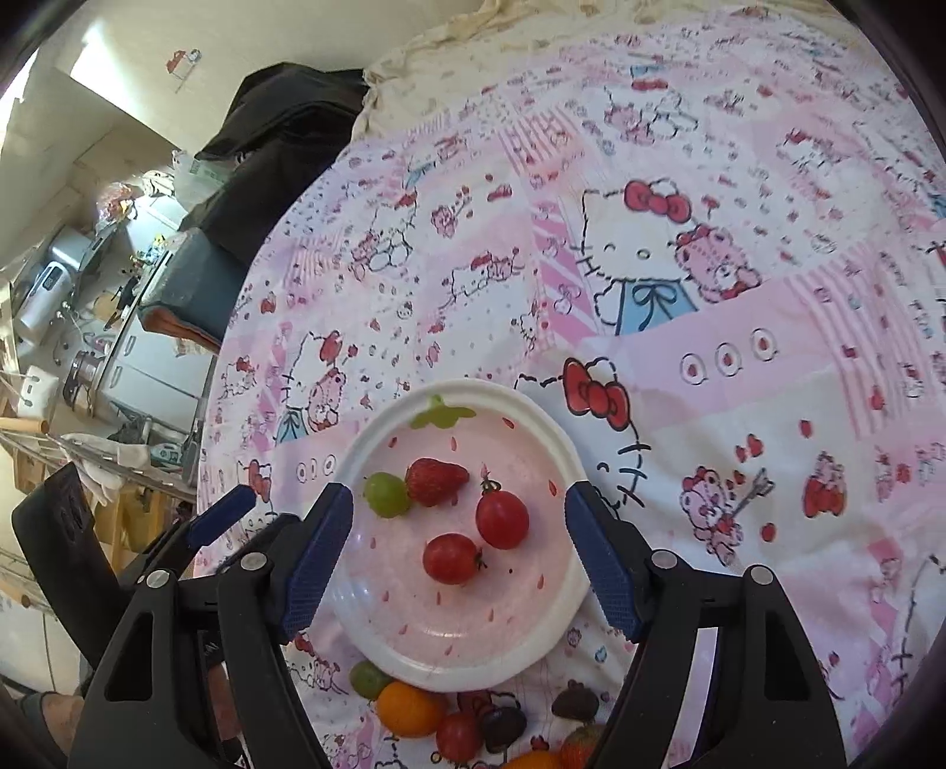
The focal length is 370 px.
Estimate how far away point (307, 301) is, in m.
0.414
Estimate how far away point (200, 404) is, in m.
2.119
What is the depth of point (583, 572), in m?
0.152
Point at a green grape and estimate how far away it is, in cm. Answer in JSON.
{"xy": [386, 494], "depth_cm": 23.8}
